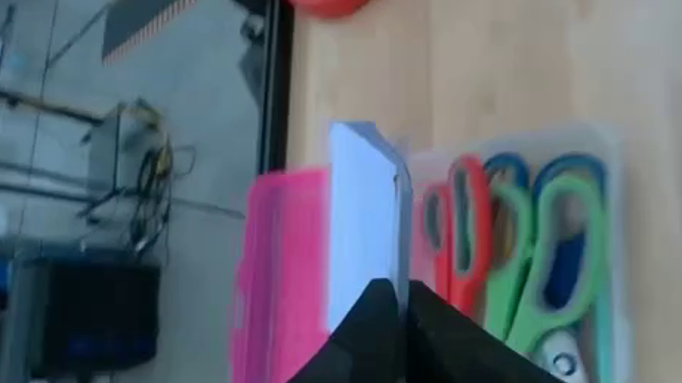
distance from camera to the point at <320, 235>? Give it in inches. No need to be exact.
15 in.

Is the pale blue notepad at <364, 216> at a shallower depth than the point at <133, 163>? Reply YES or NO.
YES.

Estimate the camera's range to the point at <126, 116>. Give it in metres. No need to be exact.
2.93 m.

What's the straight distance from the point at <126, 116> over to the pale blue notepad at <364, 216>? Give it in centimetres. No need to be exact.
312 cm.

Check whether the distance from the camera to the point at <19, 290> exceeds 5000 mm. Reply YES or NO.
NO.

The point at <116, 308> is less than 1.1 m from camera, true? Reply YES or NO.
NO.

